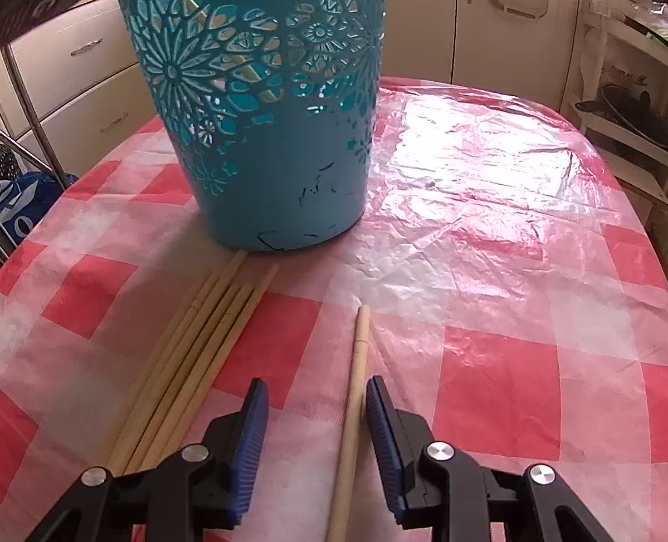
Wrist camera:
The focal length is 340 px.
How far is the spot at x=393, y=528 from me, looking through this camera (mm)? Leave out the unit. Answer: 90
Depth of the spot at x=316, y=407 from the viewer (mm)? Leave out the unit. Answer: 124
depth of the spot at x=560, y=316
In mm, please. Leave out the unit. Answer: 145
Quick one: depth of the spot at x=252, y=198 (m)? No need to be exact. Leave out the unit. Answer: 0.16
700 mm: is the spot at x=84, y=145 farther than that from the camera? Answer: yes
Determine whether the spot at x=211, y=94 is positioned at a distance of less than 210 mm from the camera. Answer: yes
